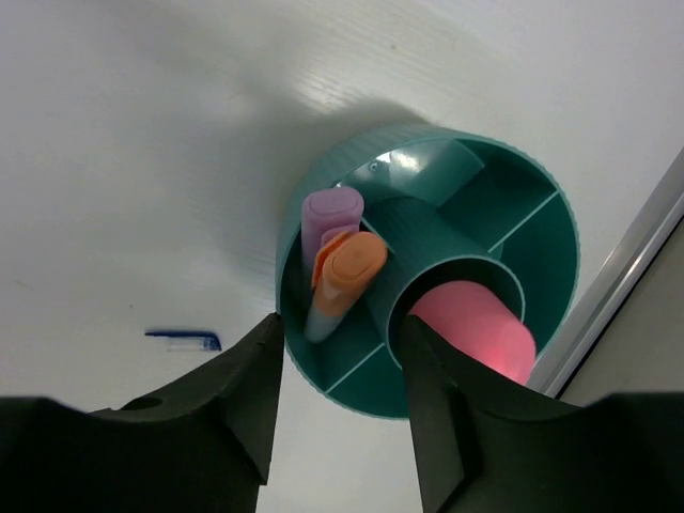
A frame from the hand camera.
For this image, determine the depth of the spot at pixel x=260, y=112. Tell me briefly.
The spot at pixel x=260, y=112 has a depth from the camera of 0.241 metres.
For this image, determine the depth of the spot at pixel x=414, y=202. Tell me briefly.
The spot at pixel x=414, y=202 has a depth from the camera of 0.235 metres.
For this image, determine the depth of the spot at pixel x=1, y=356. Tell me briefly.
The spot at pixel x=1, y=356 has a depth from the camera of 0.270 metres.
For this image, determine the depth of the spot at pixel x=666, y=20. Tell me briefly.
The spot at pixel x=666, y=20 has a depth from the camera of 0.263 metres.
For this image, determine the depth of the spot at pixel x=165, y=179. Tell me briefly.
The spot at pixel x=165, y=179 has a depth from the camera of 0.246 metres.
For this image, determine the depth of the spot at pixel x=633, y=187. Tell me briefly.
The spot at pixel x=633, y=187 has a depth from the camera of 0.306 metres.
